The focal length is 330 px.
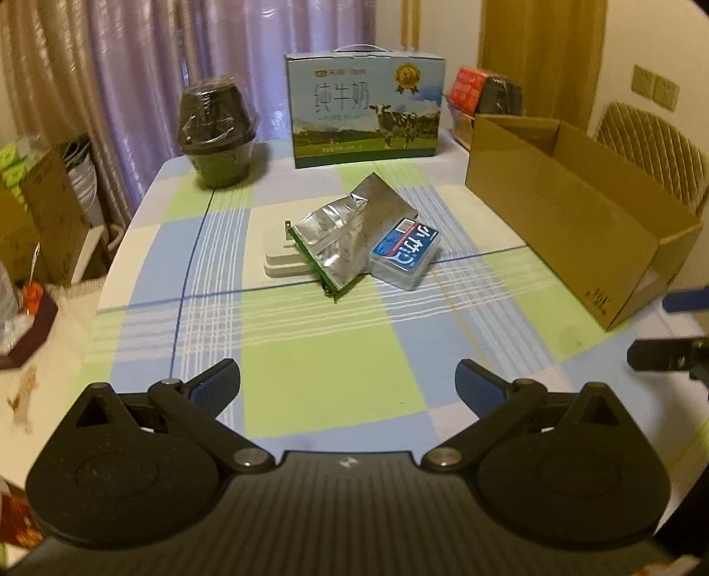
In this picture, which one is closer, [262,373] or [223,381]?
[223,381]

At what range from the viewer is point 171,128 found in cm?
123.0

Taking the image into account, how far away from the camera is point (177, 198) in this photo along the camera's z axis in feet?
1.64

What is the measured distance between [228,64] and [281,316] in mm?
1331

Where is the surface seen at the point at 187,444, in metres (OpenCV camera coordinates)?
(-0.035, 0.035, 0.059)

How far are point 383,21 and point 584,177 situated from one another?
1.08 meters

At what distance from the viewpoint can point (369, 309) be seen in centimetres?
33.4

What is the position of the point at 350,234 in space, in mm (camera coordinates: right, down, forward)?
(2, -51, 353)

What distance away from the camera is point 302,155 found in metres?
0.55

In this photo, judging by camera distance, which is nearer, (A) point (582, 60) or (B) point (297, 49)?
(A) point (582, 60)

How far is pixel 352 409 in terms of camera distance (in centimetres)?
25.3

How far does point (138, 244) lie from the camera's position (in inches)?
16.24

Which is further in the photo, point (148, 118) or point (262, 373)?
point (148, 118)

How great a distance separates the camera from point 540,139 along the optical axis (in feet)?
1.59

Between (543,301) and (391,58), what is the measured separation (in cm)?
43.6

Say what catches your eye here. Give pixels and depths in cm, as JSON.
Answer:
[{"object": "blue card case", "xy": [406, 253], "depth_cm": 34.9}, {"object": "foil pouch", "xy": [341, 235], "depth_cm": 35.0}, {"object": "white block", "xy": [277, 255], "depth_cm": 35.2}]

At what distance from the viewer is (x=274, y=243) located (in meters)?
0.36

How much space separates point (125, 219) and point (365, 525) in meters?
1.80
